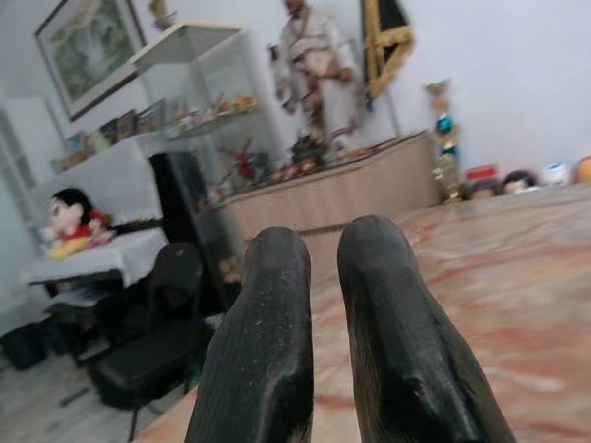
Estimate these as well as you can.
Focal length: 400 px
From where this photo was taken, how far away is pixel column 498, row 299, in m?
0.471 metres.
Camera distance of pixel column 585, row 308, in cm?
40.5 centimetres.
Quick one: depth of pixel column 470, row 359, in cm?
6.3 centimetres.
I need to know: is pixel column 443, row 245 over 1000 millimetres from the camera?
Nope.
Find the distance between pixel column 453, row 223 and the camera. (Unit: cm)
84.0 centimetres.
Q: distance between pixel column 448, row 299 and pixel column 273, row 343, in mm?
490 millimetres.
